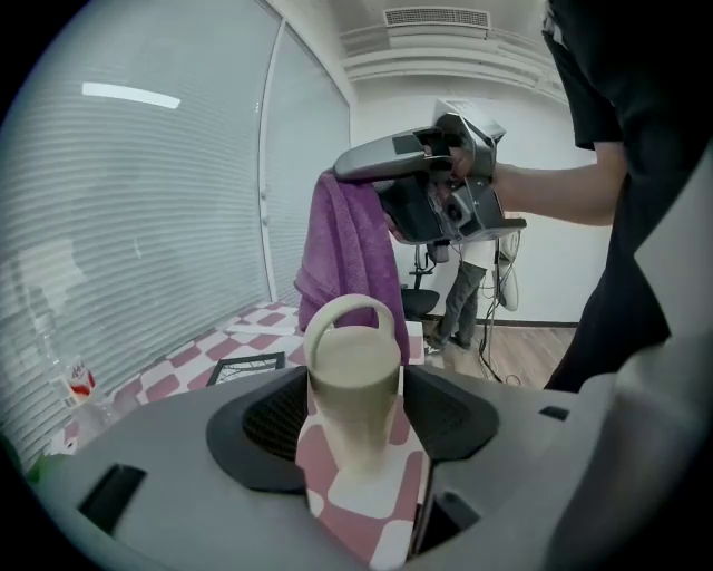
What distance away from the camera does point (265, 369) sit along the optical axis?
0.933ft

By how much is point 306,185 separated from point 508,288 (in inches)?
73.09

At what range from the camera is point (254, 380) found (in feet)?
0.20

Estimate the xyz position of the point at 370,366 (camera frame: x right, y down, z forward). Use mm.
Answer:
(6, 44, 83)

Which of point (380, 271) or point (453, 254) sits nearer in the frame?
point (380, 271)

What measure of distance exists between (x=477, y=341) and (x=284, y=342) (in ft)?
5.61

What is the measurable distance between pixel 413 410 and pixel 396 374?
0.02m

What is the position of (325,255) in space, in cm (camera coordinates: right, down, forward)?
(-2.7, -2.3, 13.8)

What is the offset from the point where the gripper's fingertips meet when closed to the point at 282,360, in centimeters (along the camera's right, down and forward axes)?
(-16.4, 10.6, 20.1)

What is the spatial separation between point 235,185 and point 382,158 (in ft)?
2.09

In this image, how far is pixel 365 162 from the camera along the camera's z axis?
121 millimetres

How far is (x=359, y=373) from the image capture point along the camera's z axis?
80 mm

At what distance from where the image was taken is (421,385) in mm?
73

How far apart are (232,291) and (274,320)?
21.0 cm

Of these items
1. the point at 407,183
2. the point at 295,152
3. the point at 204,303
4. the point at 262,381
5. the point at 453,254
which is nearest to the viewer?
the point at 262,381

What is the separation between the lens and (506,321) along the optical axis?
1592mm

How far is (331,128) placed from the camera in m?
1.03

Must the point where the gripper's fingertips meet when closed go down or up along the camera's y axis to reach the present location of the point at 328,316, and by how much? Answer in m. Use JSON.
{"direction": "up", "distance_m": 0.037}

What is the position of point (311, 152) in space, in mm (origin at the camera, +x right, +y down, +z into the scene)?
(-287, -802, 857)

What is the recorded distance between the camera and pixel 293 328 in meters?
0.44

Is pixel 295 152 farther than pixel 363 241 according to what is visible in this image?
Yes

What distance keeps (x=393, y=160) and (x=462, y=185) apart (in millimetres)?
68

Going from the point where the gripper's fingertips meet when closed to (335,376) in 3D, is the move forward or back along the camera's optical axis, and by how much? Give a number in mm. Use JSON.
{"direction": "back", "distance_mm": 32}

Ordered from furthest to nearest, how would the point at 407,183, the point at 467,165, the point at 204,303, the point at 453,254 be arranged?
the point at 453,254 > the point at 204,303 > the point at 407,183 > the point at 467,165

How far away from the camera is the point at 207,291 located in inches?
17.05

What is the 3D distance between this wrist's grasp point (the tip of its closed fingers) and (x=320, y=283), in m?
0.07
